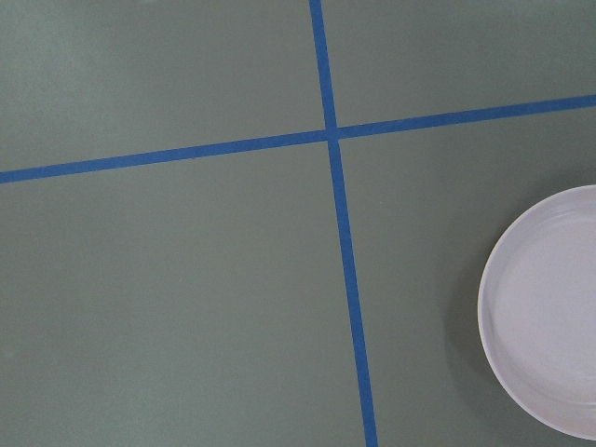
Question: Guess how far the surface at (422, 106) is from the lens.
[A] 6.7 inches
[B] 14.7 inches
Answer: [B] 14.7 inches

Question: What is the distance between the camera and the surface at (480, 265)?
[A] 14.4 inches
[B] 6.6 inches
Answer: [A] 14.4 inches

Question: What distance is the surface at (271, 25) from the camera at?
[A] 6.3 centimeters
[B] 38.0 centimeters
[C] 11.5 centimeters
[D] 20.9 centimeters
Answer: [B] 38.0 centimeters

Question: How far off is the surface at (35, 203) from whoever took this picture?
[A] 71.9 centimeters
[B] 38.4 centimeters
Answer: [B] 38.4 centimeters

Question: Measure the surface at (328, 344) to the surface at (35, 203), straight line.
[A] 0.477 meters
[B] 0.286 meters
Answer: [B] 0.286 meters

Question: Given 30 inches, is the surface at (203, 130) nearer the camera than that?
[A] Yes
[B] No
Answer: [A] Yes

